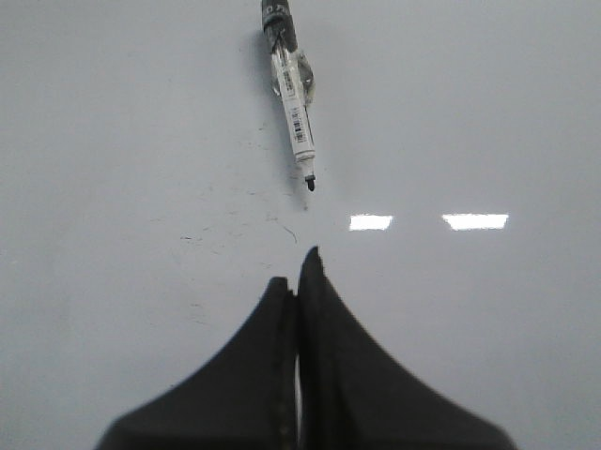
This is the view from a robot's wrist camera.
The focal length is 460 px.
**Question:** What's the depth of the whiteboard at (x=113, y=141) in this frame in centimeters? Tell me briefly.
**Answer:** Around 32.5 cm.

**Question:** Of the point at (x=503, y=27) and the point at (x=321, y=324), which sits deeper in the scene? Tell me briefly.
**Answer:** The point at (x=503, y=27) sits farther back.

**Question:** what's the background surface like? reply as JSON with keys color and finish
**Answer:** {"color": "whitish grey", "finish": "smooth, slightly glossy"}

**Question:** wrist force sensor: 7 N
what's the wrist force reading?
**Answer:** The wrist force sensor reads 7 N.

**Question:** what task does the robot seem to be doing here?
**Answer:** It's not certain, but it looks like the gripper is reaching toward a pen-like object, maybe to pick it up.

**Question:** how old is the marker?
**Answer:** Can't tell its age from a photo.

